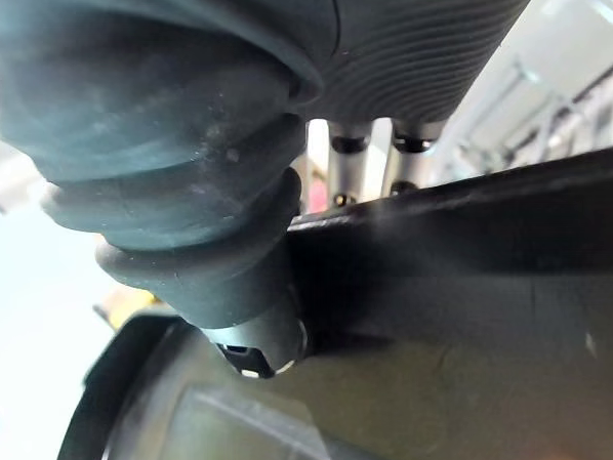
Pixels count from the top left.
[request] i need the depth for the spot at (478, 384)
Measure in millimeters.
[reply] 87 mm
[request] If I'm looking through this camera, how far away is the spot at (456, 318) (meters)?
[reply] 0.093 m
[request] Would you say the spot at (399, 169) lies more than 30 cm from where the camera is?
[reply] no
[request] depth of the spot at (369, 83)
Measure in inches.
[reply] 3.0 in
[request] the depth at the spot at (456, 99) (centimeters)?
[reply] 9.2 cm
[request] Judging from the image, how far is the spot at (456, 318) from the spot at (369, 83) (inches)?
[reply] 2.8 in
